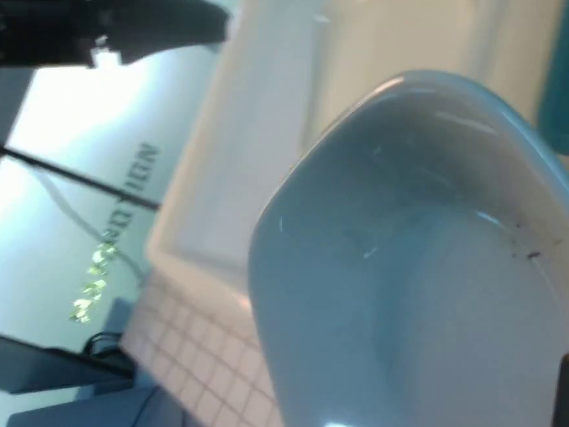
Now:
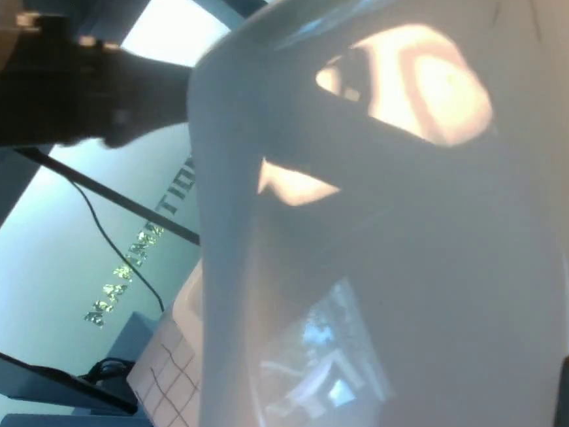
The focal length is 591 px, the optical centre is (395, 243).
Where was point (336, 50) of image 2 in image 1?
out of view
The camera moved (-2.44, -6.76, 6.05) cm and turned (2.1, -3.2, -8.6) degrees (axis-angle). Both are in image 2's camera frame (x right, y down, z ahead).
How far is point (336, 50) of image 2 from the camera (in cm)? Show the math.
Same point in image 1: out of view, so can't triangulate
Estimated depth ≈ 26.5 cm
